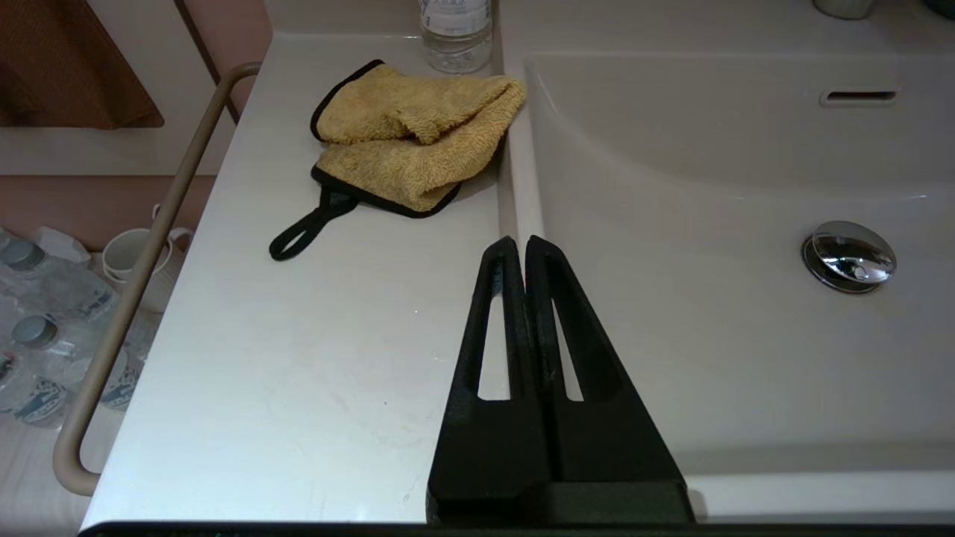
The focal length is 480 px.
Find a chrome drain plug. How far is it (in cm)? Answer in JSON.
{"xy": [847, 254], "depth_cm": 39.7}
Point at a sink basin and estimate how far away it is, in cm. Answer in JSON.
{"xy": [701, 161], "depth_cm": 45.6}
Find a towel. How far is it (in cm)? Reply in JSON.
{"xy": [412, 129], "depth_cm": 32.2}
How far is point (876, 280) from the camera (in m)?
0.384
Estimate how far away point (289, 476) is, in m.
0.245
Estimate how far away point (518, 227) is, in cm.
25.4
